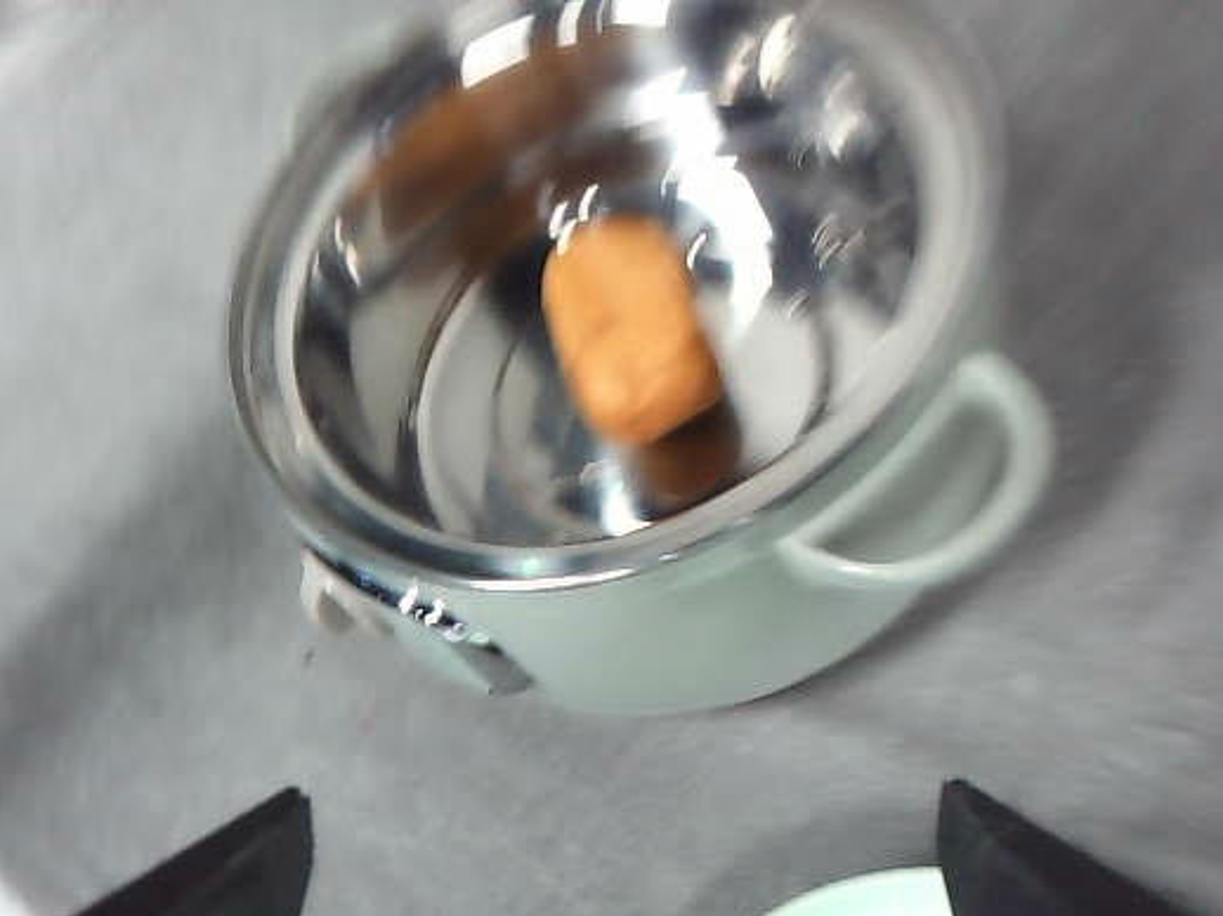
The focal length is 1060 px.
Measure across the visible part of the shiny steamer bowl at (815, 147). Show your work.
Real size ≈ 22.1 cm
Edges: (241, 414), (996, 287)
Size in pixels = √((996 - 241)² + (414 - 287)²) = 766 px
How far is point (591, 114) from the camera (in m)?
0.375
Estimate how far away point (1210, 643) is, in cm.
34.4
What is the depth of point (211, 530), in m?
0.494
